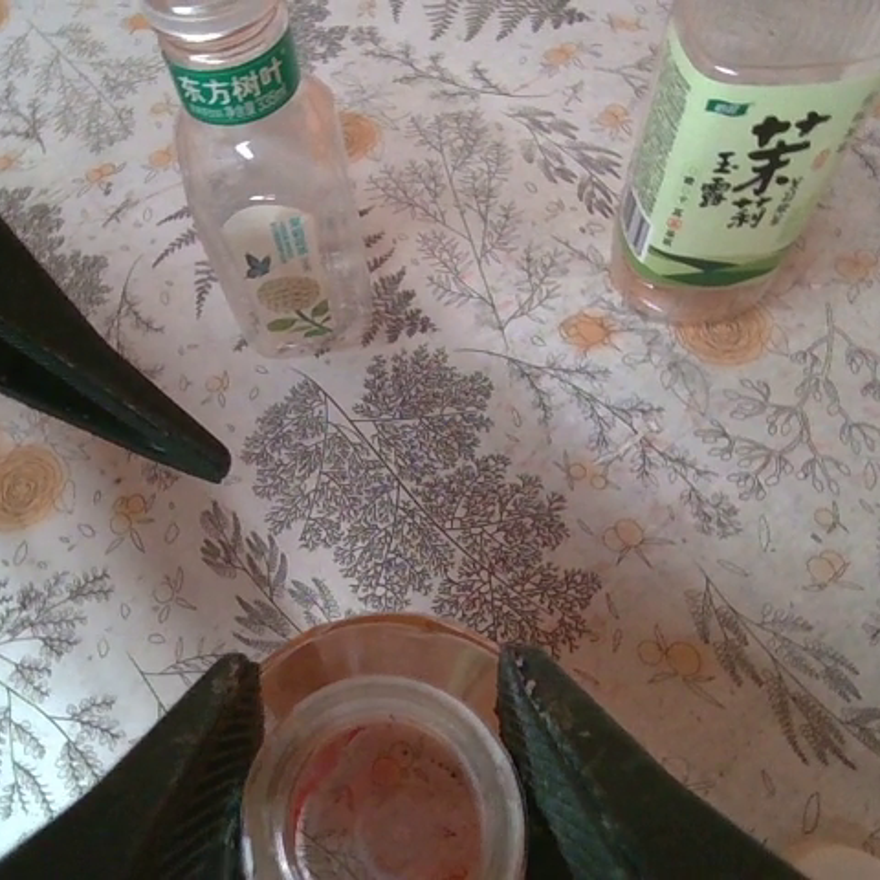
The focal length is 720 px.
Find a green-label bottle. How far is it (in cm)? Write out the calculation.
Pixel: (758, 147)
Edges: (646, 118), (833, 171)
Size in pixels = sqrt((833 - 646)^2 + (171 - 118)^2) = 194 px
True size: about 6.1 cm
Distance = focal length * true size / size in pixels = 720 * 6.1 / 194 = 22.6 cm
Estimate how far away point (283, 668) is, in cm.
10.1
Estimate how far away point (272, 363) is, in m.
0.32
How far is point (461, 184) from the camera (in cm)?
35.4
